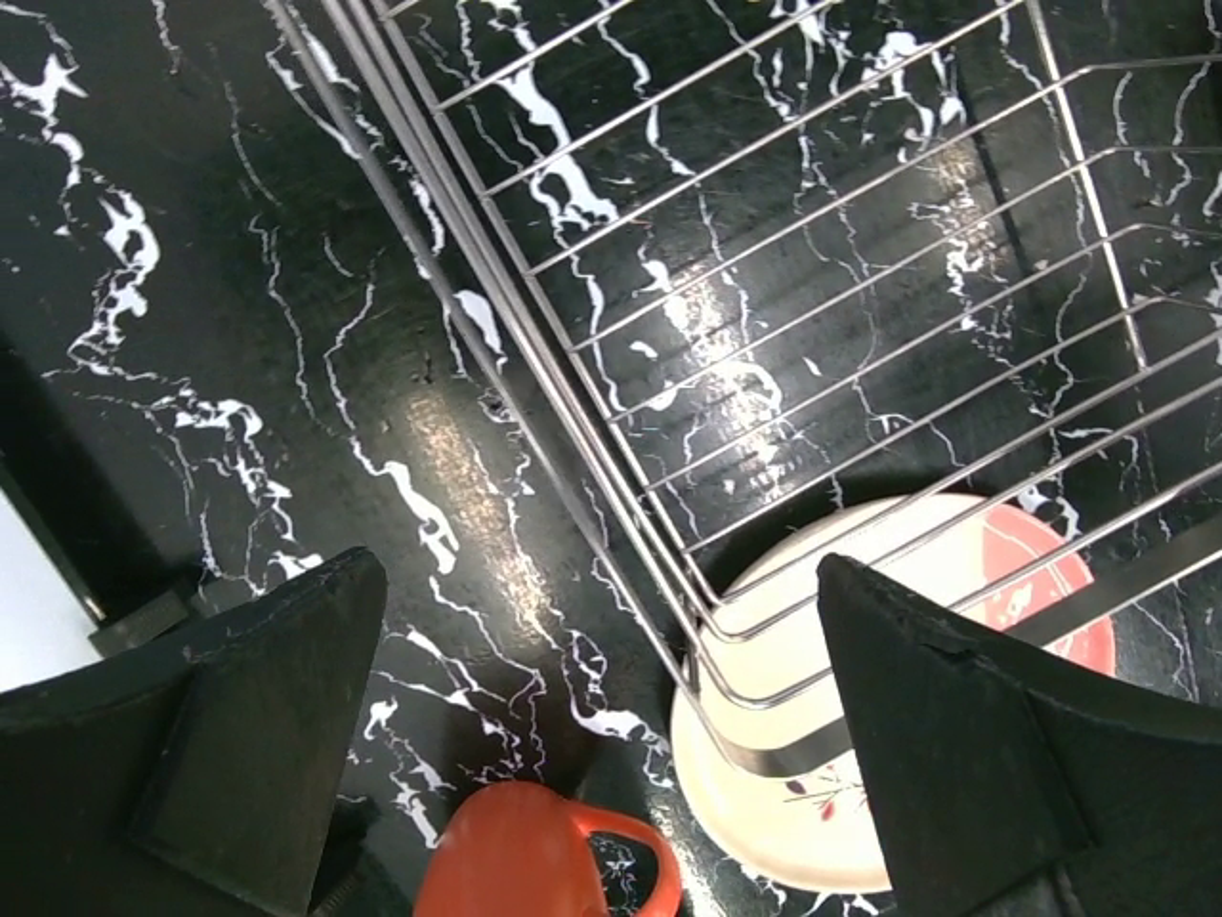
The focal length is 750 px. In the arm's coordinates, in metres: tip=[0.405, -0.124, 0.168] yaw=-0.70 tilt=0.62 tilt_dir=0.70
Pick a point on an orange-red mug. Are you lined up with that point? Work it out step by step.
Orange-red mug: pixel (510, 858)
Where the gripper would land if lowered straight down: (564, 421)
Gap right in the picture ≈ -0.025 m
Gap up in the picture ≈ -0.162 m
Picture right, in the arm's axes = (cos(yaw), sin(yaw)) = (cos(-0.70), sin(-0.70)) = (0.765, -0.644)
Picture up, in the arm's axes = (-sin(yaw), cos(yaw)) = (0.644, 0.765)
Move = gap right * picture right + gap up * picture up = -0.025 * (0.765, -0.644) + (-0.162) * (0.644, 0.765) = (-0.123, -0.108) m
Goal = tip + move = (0.405, -0.124) + (-0.123, -0.108) = (0.282, -0.232) m
Distance to move = sqrt((-0.123)^2 + (-0.108)^2) = 0.164 m
Lined up (within 0.02 m)? 0.164 >= 0.02, so no
